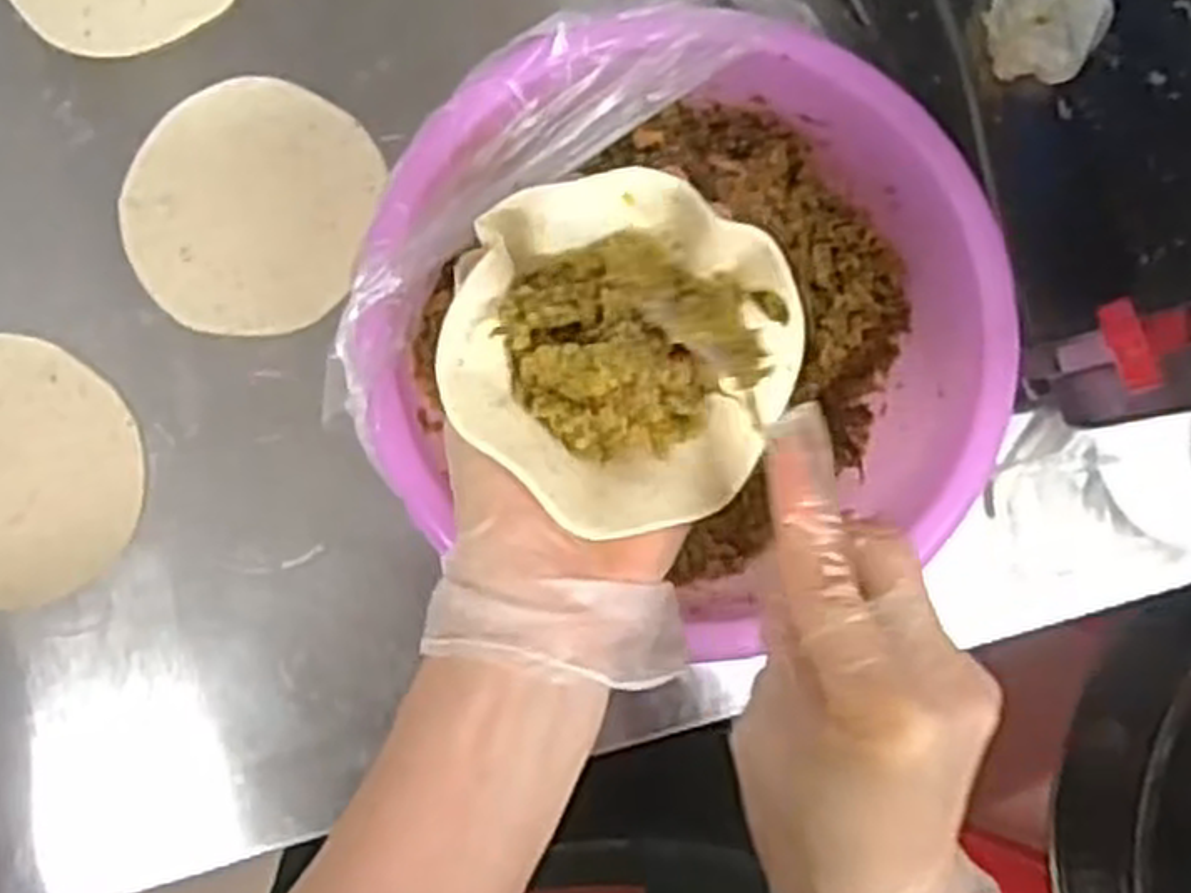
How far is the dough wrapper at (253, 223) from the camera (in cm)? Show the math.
Endpoints: (117, 205), (377, 205)
True size ≈ 13.4 cm
Apparent size = 377 − 117 = 260 px
Focal length ≈ 1230 px
Depth = focal length × true size / apparent size = 1230 × 13.4 / 260 = 63.4 cm
